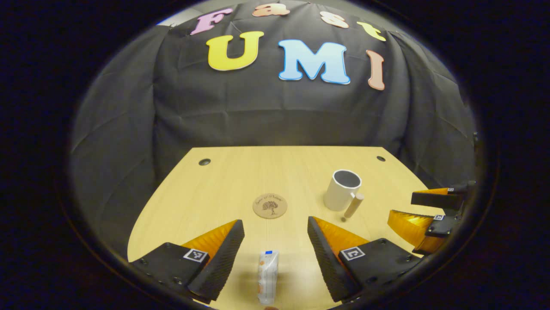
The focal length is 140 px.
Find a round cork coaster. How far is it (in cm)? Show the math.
Position in the image: (270, 206)
Edges: (252, 206), (287, 206)
Size in pixels = 287 - 252 = 35 px
True size ~ 10.3 cm
Depth = focal length * true size / size in pixels = 140 * 10.3 / 35 = 41.2 cm
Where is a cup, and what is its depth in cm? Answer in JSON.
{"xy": [342, 197], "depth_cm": 32.6}
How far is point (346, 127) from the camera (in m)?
0.77
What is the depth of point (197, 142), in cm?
85.7
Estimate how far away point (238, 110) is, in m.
0.76
